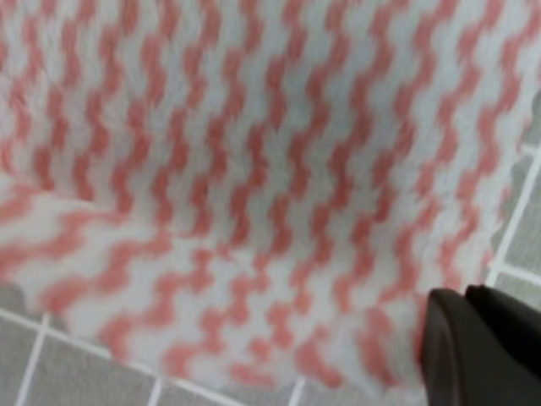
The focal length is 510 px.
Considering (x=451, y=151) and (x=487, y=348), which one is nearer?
(x=487, y=348)

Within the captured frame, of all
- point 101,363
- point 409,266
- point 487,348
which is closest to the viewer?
point 487,348

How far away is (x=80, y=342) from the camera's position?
7.55 inches

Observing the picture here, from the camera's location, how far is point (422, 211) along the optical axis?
17.3cm

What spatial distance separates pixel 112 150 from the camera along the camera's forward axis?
18.4 cm

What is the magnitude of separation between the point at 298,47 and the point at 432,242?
0.079 metres

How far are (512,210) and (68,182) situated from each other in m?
0.154

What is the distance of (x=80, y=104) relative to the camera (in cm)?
18.3

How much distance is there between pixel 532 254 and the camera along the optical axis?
174 millimetres

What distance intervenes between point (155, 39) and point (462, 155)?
11.2 cm

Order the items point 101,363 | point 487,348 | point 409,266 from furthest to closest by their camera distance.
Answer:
point 101,363 > point 409,266 > point 487,348

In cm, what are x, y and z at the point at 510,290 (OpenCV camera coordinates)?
(8.4, 2.4, 17.5)

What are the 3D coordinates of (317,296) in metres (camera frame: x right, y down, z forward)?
(0.019, 0.026, 0.169)

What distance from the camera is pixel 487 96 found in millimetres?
170

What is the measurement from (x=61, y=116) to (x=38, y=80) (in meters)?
0.015

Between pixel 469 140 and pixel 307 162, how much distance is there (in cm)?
5.4

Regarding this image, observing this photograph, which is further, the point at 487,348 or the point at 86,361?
the point at 86,361

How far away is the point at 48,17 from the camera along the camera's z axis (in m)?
0.183

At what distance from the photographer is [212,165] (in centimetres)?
18.1

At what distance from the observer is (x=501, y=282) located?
0.574 ft

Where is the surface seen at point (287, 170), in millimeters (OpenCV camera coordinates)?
(9, -17, 178)

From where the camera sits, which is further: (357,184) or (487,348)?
(357,184)
